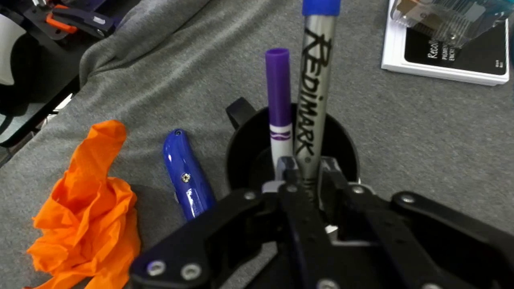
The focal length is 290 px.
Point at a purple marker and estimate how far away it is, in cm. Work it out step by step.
Pixel: (277, 55)
Endpoints: (268, 108), (290, 107)
Span in pixels = sqrt((290 - 268)^2 + (108 - 107)^2) = 22 px
Physical span ≈ 1.3 cm
Depth = focal length * physical span / span in pixels = 290 * 1.3 / 22 = 17.1 cm
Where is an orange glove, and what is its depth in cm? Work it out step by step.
Pixel: (88, 245)
Endpoints: (43, 204), (133, 204)
Span in pixels = 133 - 43 = 90 px
Physical span ≈ 7.7 cm
Depth = focal length * physical span / span in pixels = 290 * 7.7 / 90 = 24.8 cm
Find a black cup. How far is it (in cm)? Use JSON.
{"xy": [243, 165], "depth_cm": 21.8}
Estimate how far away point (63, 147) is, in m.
0.335
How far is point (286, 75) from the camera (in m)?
0.171
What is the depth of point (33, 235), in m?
0.311
